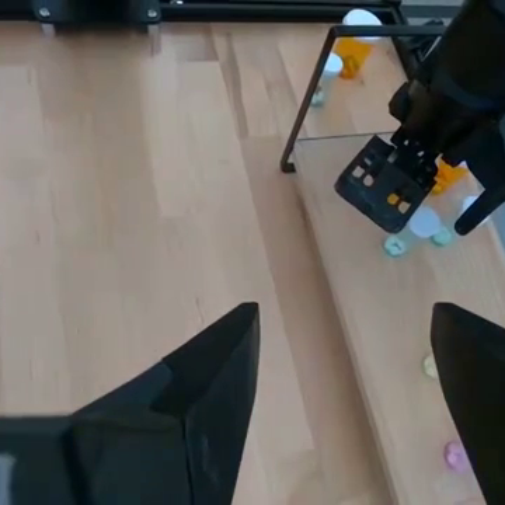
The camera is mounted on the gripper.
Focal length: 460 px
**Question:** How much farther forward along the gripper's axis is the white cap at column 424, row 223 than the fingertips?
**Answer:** ~27.2 centimetres

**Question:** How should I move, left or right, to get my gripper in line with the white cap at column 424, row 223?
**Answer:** right

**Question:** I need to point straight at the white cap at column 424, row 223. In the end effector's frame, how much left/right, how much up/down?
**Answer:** 9.7 centimetres right / 6.3 centimetres down

